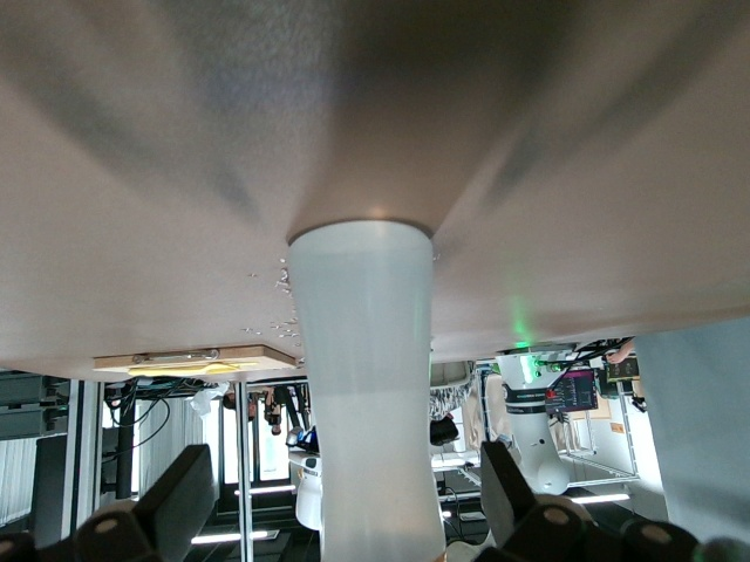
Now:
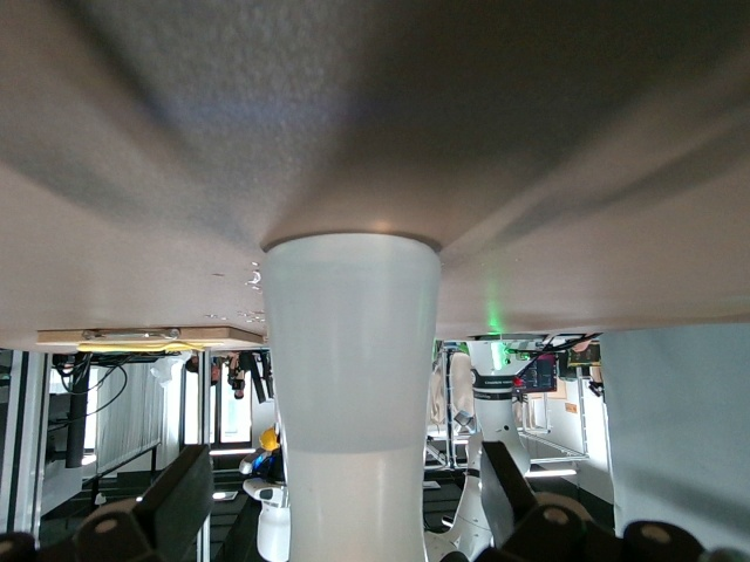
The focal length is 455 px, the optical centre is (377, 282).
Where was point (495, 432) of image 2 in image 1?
[530, 447]
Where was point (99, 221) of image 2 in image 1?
[163, 221]
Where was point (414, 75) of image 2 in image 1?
[374, 84]
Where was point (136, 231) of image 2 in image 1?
[189, 229]
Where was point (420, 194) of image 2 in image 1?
[402, 178]
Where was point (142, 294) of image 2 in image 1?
[188, 303]
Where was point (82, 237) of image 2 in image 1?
[148, 238]
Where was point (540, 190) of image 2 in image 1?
[494, 167]
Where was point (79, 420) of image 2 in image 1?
[126, 453]
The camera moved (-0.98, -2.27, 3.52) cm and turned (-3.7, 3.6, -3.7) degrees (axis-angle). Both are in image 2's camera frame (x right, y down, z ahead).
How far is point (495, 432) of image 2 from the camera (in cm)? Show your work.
Match in image 1: (530, 447)
Lens distortion: small
Without the rotation = (530, 447) rotated by (3.7, -3.6, 3.7) degrees = (486, 420)
Shift in y = 420 − 432 = -12 px
Pixels from centre = 420 − 282 = 138 px
Depth = (focal length × move down − pixels from centre × move ahead) / shift = (455 × (-2.27) − 138 × 3.52) / (-12) = (-1032.85 − 485.76) / (-12) = -1518.61 / (-12) = 126.6 cm
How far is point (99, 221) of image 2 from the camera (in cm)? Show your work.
Match in image 1: (163, 221)
Lens distortion: small
Without the rotation = (163, 221) rotated by (3.7, -3.6, 3.7) degrees = (130, 173)
Shift in y = 173 − 221 = -48 px
Pixels from centre = 173 − 282 = -109 px
Depth = (focal length × move down − pixels from centre × move ahead) / shift = (455 × (-2.27) − (-109) × 3.52) / (-48) = (-1032.85 − (-383.68)) / (-48) = -649.17 / (-48) = 13.5 cm
